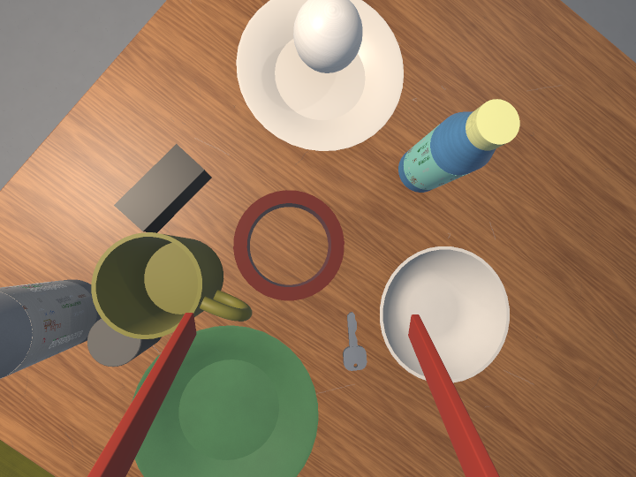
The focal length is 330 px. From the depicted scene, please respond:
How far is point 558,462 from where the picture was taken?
0.342 meters

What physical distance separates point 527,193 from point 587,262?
0.099 meters

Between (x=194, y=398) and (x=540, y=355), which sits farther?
(x=540, y=355)

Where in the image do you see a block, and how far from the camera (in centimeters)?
(163, 191), 28.6 centimeters

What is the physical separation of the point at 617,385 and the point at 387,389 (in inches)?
9.79

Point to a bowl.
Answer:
[447, 310]

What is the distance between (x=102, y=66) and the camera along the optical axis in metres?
1.130

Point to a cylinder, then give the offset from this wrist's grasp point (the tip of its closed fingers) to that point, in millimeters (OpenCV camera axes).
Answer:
(115, 345), offset (-150, 50, 131)

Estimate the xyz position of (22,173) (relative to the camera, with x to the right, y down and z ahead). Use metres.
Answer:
(-0.269, -0.059, 0.304)

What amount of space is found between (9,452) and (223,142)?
721mm

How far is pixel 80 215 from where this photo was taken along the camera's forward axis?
12.10 inches

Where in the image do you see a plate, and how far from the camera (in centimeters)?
[233, 410], 30.9 centimeters

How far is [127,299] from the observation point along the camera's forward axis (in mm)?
267

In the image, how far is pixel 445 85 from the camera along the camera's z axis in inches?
13.74

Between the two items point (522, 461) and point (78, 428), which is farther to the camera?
point (522, 461)

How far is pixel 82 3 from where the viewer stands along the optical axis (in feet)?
3.720

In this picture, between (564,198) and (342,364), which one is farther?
(564,198)

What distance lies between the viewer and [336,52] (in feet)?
0.929

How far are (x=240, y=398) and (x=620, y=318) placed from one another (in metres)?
0.402

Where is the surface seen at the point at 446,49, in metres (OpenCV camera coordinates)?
(0.135, -0.198, 0.351)

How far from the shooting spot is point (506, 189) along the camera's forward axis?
1.149 ft

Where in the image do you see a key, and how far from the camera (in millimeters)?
[353,349], 323 millimeters

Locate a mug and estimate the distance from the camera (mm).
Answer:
[160,284], 307 mm
